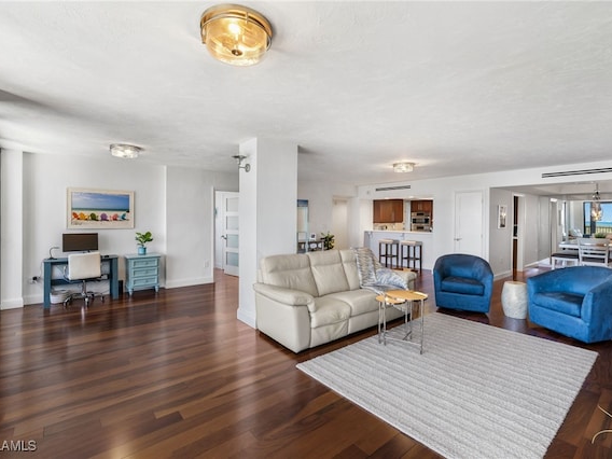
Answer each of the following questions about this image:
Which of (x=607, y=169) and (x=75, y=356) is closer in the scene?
(x=75, y=356)

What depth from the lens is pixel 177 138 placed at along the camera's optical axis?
3990mm

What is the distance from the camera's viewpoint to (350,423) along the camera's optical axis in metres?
2.09

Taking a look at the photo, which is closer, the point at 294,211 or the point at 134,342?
the point at 134,342

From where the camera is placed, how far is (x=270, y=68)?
2.11 m

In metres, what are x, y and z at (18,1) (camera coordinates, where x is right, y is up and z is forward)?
(-1.39, 1.10, 1.49)

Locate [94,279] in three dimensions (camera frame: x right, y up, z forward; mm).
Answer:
(-3632, -859, 5267)

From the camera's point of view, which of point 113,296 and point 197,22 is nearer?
point 197,22

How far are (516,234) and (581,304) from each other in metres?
5.59

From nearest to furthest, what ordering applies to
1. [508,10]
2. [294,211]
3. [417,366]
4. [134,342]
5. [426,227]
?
[508,10] < [417,366] < [134,342] < [294,211] < [426,227]

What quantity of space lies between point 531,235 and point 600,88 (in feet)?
26.3

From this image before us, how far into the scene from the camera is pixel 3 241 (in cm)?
465

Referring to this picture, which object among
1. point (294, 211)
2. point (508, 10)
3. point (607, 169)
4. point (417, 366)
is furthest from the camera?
point (607, 169)

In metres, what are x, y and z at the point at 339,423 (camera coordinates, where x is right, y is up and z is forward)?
(0.23, -1.33, 2.09)

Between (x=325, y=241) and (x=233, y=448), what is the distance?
6.65 metres

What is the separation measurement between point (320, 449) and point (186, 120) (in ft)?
10.4

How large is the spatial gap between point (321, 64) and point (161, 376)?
2.86 metres

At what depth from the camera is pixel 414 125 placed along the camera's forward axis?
3392mm

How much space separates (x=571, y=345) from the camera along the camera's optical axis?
340cm

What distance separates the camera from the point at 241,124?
3.37 m

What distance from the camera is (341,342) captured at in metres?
3.47

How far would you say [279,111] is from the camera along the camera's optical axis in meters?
2.95

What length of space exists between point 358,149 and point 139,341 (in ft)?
12.4
